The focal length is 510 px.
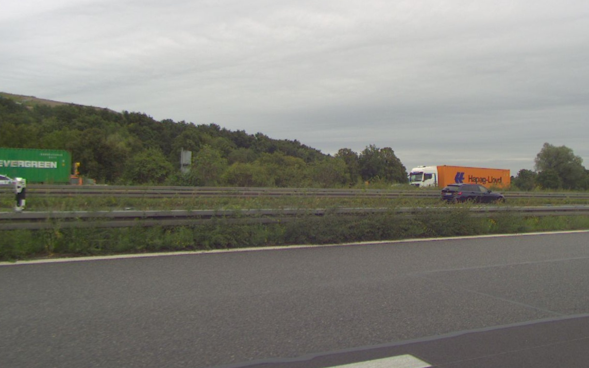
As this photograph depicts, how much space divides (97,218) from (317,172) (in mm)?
26346

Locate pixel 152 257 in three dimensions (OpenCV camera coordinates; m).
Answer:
(-2.49, 1.25, 9.13)

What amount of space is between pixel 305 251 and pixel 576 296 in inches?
189

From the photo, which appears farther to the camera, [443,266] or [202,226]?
[202,226]

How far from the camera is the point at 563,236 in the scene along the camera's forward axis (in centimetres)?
1333

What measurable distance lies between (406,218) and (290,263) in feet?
17.4

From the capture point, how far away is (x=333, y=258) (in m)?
9.07

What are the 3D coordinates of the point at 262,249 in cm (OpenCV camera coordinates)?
(-63, 124, 1005)

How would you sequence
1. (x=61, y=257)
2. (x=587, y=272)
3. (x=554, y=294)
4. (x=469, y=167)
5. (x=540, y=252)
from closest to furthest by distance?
(x=554, y=294) → (x=587, y=272) → (x=61, y=257) → (x=540, y=252) → (x=469, y=167)

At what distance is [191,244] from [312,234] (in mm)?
2785

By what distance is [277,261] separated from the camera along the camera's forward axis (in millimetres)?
8586

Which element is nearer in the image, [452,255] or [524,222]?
[452,255]

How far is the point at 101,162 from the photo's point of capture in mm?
75395

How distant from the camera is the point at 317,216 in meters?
11.8

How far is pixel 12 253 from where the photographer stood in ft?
28.2

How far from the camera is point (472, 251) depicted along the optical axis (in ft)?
33.2

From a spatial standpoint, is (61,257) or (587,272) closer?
(587,272)

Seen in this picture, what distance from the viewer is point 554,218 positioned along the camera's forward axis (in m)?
16.6

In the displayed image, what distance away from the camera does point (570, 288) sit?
6.98 meters

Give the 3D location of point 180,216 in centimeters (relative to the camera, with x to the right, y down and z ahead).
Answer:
(-232, 64, 1052)

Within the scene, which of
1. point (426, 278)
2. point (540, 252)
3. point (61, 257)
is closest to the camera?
point (426, 278)

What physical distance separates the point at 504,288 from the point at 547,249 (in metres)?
4.71

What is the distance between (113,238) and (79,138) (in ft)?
243
